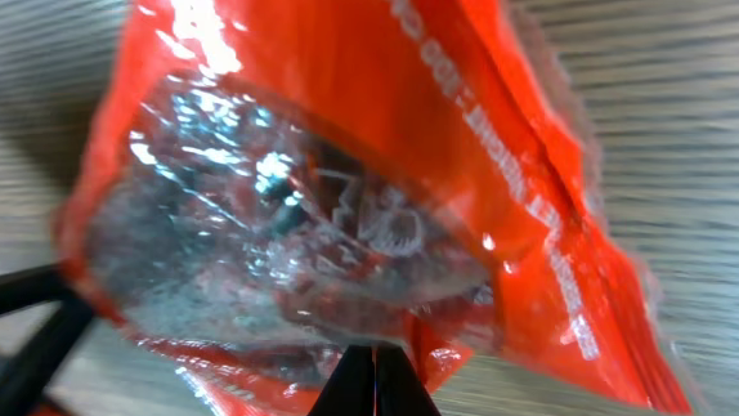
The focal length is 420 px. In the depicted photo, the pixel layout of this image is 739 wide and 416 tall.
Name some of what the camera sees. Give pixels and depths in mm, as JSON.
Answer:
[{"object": "crinkled bag", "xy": [355, 162], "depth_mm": 93}]

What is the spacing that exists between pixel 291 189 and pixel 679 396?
104 millimetres

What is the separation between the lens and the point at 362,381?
0.070m

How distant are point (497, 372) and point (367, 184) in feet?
0.206

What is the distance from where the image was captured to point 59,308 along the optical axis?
0.435 feet

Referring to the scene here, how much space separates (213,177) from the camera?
0.352ft

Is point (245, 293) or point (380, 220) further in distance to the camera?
point (245, 293)

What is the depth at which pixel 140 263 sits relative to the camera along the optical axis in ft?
0.415

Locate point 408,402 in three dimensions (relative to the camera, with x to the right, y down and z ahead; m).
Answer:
(0.006, 0.029, 0.063)

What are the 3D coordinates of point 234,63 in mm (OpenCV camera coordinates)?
(-30, -32, 93)

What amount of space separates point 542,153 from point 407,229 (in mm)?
33

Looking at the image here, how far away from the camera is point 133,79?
10.3cm

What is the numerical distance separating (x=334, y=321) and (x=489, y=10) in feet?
0.272

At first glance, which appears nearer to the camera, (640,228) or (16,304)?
(640,228)

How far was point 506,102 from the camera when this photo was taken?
0.081 meters

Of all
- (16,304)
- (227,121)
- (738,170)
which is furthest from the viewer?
(16,304)

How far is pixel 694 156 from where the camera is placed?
76 mm

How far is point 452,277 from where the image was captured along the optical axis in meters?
0.099
